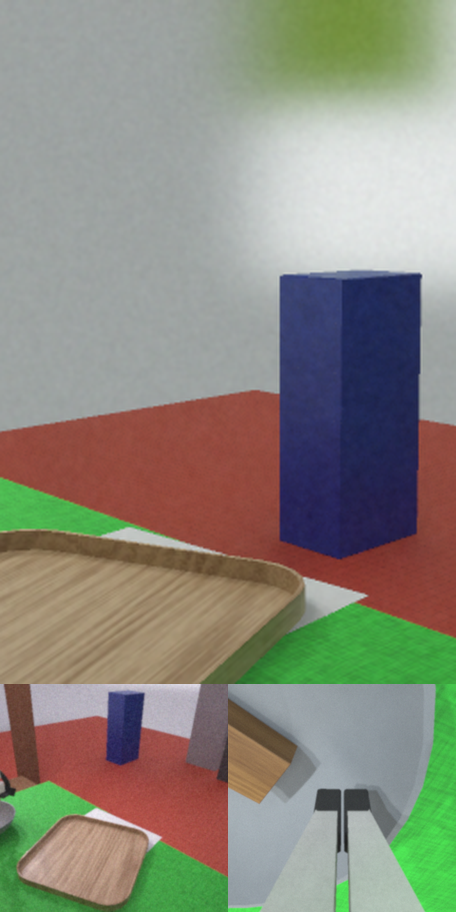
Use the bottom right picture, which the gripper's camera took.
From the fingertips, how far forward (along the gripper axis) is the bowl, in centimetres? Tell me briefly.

Around 2.9 centimeters forward.

